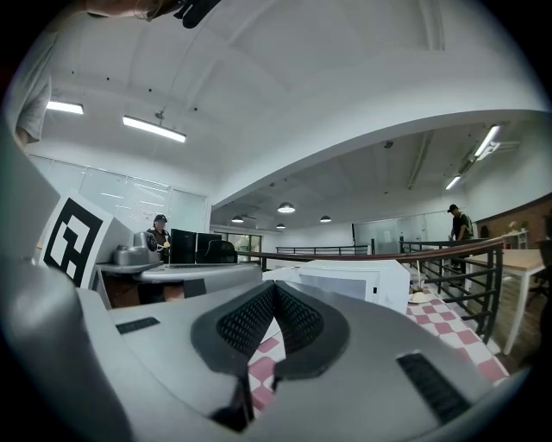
Say how far the spot at pixel (x=340, y=236) is from the spot at pixel (x=354, y=142). (in feet) No need to be exact. -> Somewhere around 17 ft.
Work out how far the spot at pixel (x=354, y=142) is from the camera's viewpoint. (in feet) No need to be exact. -> 4 ft from the camera.
is the spot at pixel (x=340, y=236) more distant from the lens than the spot at pixel (x=385, y=142) -> yep
Please tell me the depth of the spot at pixel (x=239, y=108) as seen from the camera. (in feet) No need to be exact. -> Approximately 7 ft.
